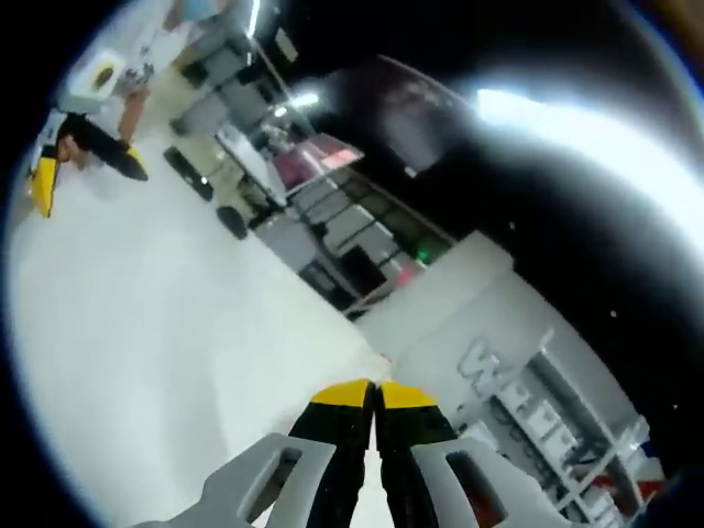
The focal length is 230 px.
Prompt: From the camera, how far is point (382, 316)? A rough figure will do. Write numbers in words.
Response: nine feet

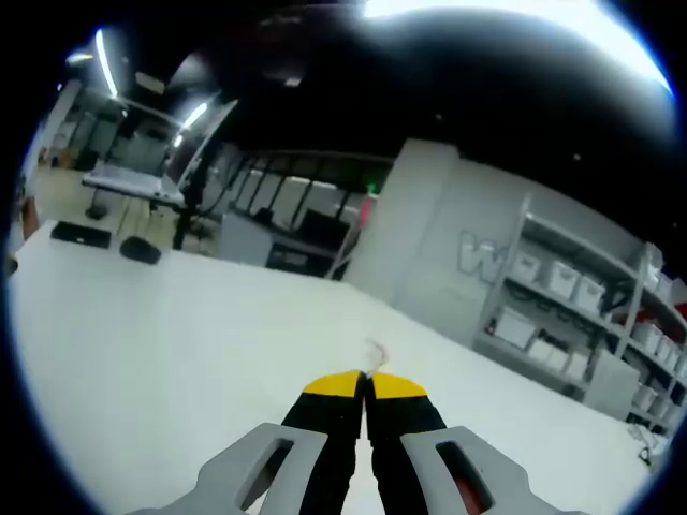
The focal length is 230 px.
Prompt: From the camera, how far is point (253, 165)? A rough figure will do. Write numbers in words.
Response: fifteen feet

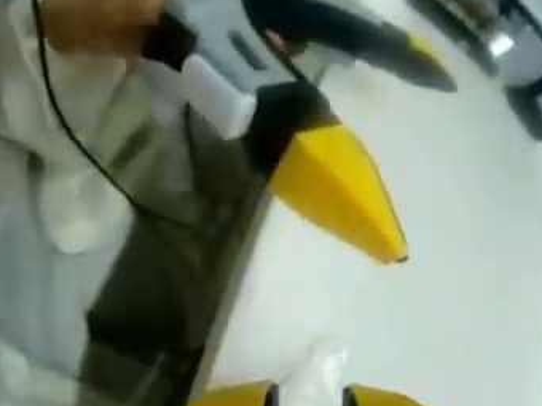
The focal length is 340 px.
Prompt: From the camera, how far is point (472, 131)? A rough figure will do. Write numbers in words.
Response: one foot

